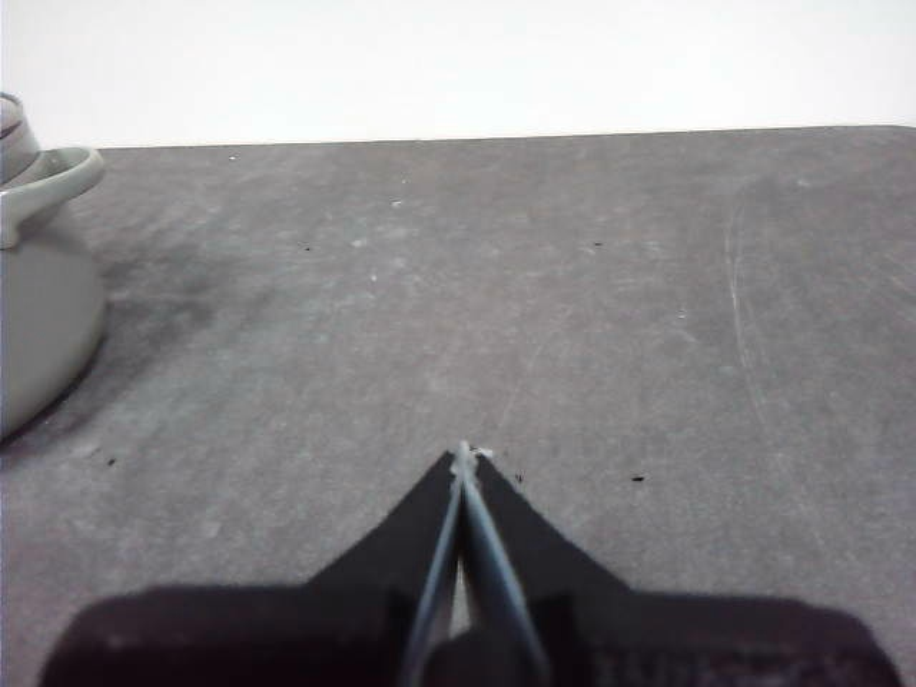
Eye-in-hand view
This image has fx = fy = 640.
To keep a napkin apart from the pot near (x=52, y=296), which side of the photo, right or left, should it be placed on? Right.
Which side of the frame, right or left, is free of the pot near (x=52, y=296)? Right.
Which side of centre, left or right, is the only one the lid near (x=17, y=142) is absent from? Right.
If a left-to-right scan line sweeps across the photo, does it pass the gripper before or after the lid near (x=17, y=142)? After.
